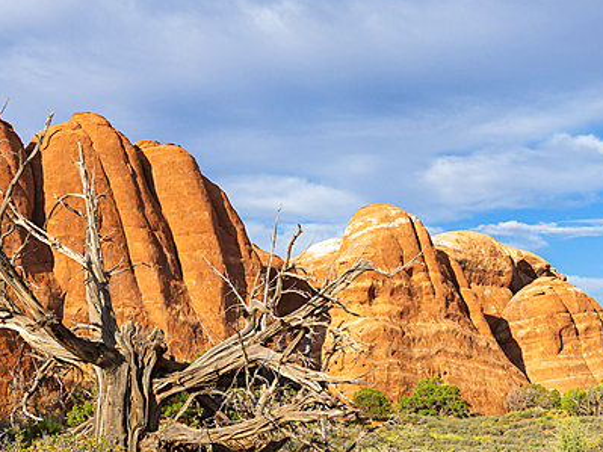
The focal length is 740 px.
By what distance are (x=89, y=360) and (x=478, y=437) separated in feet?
54.9

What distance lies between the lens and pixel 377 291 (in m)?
50.2

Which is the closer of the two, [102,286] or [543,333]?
[102,286]

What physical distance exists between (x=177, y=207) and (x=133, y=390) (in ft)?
116

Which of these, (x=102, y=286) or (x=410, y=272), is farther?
(x=410, y=272)

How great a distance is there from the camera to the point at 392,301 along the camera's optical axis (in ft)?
163

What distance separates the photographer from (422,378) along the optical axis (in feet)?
154

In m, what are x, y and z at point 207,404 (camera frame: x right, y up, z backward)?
(-1.39, -2.77, -11.60)

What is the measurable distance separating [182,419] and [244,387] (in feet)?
3.36

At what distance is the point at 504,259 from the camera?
70.0 meters

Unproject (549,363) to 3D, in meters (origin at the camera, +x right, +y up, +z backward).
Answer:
(20.09, -11.16, -57.37)

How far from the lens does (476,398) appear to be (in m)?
46.6

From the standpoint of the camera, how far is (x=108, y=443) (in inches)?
284

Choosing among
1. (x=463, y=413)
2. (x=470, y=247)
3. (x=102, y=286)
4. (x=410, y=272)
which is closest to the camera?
(x=102, y=286)

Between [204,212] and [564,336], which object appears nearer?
[204,212]

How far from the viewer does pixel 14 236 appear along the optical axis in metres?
34.7

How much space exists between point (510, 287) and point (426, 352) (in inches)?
951

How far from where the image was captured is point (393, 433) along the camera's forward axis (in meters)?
21.3

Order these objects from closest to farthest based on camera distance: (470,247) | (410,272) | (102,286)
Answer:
(102,286), (410,272), (470,247)

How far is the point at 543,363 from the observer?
5751cm

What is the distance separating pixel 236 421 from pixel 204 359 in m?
1.16

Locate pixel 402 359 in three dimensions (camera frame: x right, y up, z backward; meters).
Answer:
(6.72, -8.68, -47.28)

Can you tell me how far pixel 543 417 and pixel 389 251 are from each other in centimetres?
1701
